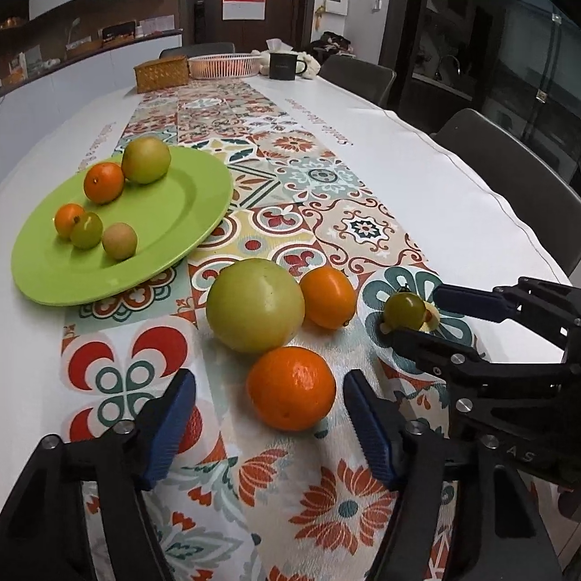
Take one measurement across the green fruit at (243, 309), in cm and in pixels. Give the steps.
Real size ~ 4.7 cm
Endpoints: (208, 321), (301, 290)
Apparent size = sqrt((301 - 208)**2 + (321 - 290)**2) = 98 px
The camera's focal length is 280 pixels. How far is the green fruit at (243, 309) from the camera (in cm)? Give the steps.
Distance from the camera = focal length * real size / apparent size = 280 * 4.7 / 98 = 13.4 cm
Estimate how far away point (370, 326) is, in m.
0.166
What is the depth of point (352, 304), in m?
0.149
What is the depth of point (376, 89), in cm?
54.7
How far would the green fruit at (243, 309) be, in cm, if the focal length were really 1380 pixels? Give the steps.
Distance from the camera = focal length * real size / apparent size = 1380 * 4.7 / 98 = 66.2 cm
